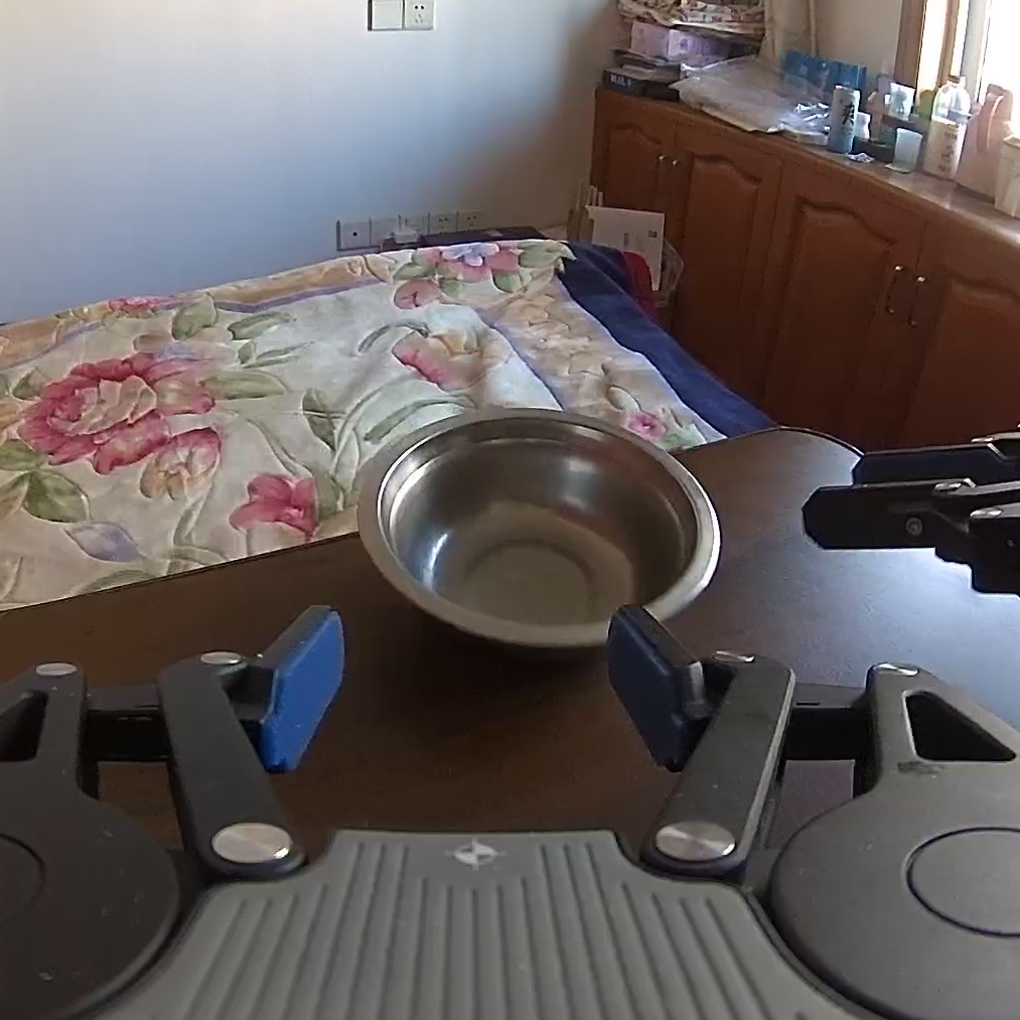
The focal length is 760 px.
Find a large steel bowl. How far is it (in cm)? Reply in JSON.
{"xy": [519, 526], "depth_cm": 30.9}
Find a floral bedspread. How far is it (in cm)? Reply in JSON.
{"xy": [132, 439], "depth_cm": 80.6}
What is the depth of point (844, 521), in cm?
22.8
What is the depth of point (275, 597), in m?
0.280
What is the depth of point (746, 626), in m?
0.280
